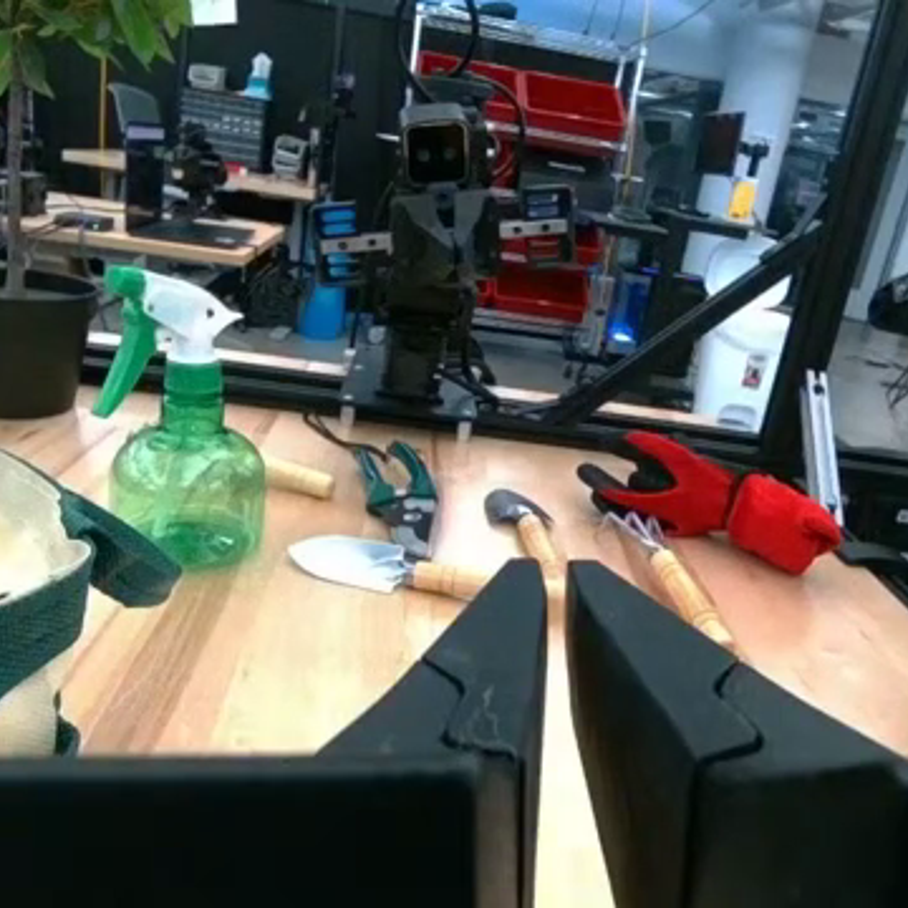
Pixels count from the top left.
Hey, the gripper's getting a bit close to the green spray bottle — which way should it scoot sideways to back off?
right

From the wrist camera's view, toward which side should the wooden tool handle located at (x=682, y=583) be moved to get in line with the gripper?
left

